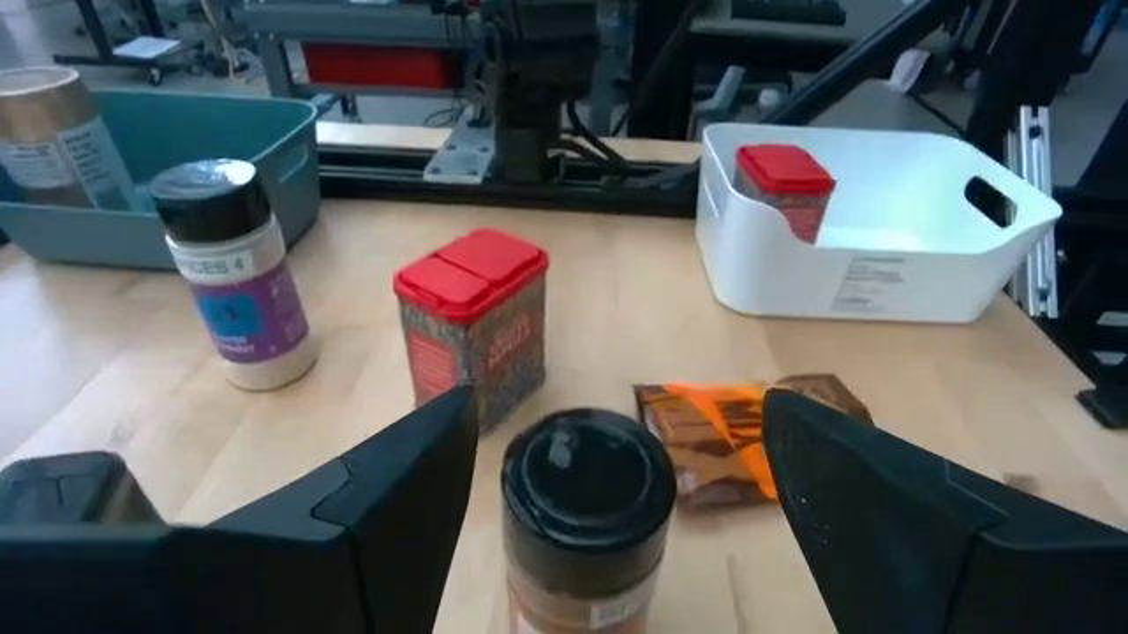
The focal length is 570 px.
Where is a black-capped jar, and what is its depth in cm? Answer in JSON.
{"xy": [586, 502], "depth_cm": 13.4}
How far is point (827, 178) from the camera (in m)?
0.334
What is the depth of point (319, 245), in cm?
41.9
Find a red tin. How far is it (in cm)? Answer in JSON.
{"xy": [471, 326], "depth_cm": 24.1}
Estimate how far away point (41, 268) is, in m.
0.381
